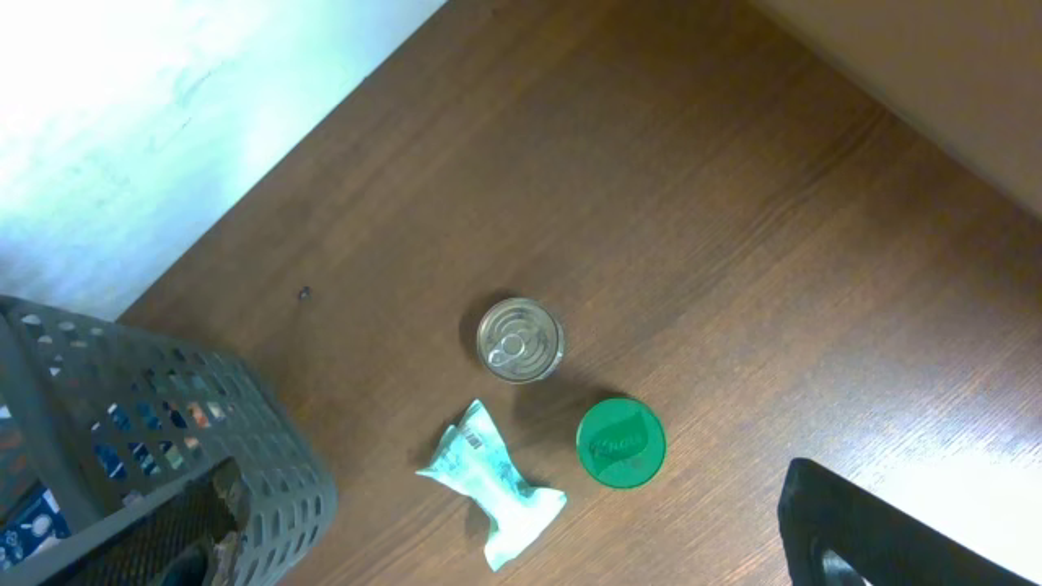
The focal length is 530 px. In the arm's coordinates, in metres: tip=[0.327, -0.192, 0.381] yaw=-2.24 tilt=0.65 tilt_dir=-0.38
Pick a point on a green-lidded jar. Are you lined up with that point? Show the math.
Green-lidded jar: at (621, 438)
Spot straight below the gripper: (605, 416)
Gap right in the image: about 0.012 m
Gap up in the image: about -0.016 m
Image right, in the arm's axes = (cos(yaw), sin(yaw)) = (cos(-2.24), sin(-2.24)) = (-0.620, -0.784)
Image up, in the arm's axes = (-sin(yaw), cos(yaw)) = (0.784, -0.620)
Move = gap right * image right + gap up * image up = 0.012 * (-0.620, -0.784) + (-0.016) * (0.784, -0.620) = (-0.020, 0.001) m
Target = tip + move = (0.327, -0.192) + (-0.020, 0.001) = (0.307, -0.191) m
Distance to move = sqrt((-0.020)^2 + 0.001^2) = 0.02002 m
Lined up (within 0.02 m)? 0.02002 >= 0.02, so no
